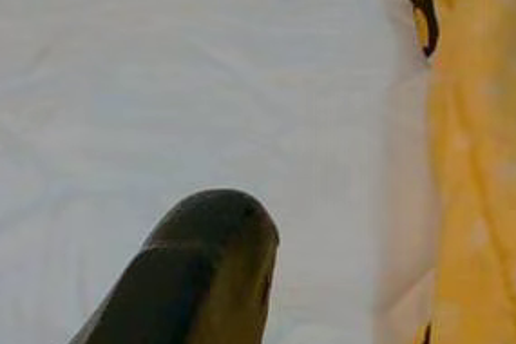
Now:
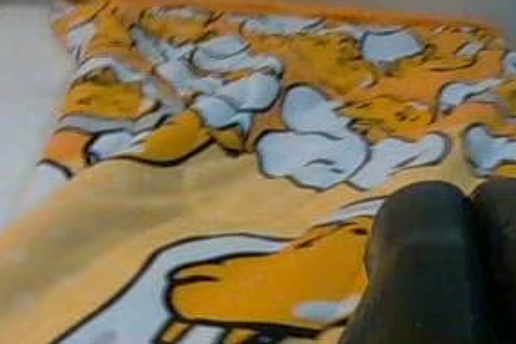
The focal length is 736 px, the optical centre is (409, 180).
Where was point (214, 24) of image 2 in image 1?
out of view
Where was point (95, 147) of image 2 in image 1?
out of view
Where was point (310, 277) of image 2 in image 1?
out of view
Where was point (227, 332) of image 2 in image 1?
out of view
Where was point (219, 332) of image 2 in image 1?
out of view
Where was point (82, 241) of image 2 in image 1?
out of view
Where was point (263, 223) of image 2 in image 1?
out of view
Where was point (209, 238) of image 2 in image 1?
out of view
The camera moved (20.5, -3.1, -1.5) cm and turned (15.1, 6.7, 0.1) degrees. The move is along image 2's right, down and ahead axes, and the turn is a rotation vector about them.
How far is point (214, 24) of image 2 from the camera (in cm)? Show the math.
Match in image 1: out of view, so can't triangulate
Estimated depth ≈ 116.5 cm
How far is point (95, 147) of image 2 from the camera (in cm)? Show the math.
Match in image 1: out of view, so can't triangulate
Estimated depth ≈ 57.9 cm
